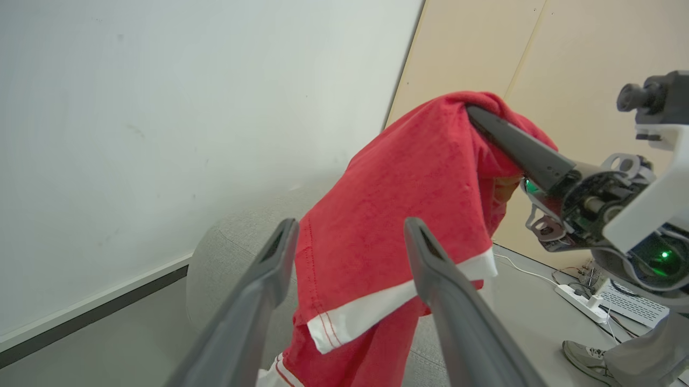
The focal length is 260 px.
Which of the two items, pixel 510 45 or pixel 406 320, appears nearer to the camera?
pixel 406 320

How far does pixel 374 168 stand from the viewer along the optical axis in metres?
0.190

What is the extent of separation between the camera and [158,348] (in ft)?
1.901

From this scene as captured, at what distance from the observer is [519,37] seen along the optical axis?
1028 mm

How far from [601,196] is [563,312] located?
4.545 feet

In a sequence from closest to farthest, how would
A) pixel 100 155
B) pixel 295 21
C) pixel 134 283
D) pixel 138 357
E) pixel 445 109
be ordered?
pixel 445 109 → pixel 100 155 → pixel 138 357 → pixel 134 283 → pixel 295 21

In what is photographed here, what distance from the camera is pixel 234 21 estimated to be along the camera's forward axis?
57.7 cm

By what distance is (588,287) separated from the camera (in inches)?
50.63

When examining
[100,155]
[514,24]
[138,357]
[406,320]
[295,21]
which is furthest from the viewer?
[514,24]

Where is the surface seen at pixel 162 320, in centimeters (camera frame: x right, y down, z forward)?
(-46.2, 29.2, 64.4)

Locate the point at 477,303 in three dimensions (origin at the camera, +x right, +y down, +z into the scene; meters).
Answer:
(0.033, 0.025, 0.066)

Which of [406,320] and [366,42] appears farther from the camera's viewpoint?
[366,42]

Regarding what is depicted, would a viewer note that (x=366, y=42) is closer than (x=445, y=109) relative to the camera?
No

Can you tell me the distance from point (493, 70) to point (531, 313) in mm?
1057

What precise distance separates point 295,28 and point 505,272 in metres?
1.430

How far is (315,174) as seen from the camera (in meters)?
1.197

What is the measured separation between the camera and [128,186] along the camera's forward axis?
0.522m

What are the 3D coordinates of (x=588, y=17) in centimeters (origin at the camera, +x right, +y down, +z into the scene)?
(91.5, -71.1, 92.2)

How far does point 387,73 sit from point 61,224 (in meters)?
1.441

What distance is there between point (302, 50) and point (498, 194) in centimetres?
80.6

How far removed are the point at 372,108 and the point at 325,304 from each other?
1.398 meters

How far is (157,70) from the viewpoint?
486 millimetres

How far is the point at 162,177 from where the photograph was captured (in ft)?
1.908
